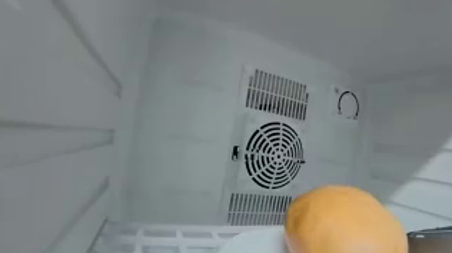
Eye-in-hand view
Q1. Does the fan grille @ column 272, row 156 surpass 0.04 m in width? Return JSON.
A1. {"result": true}

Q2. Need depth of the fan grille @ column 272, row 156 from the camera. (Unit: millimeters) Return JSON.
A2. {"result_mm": 245}

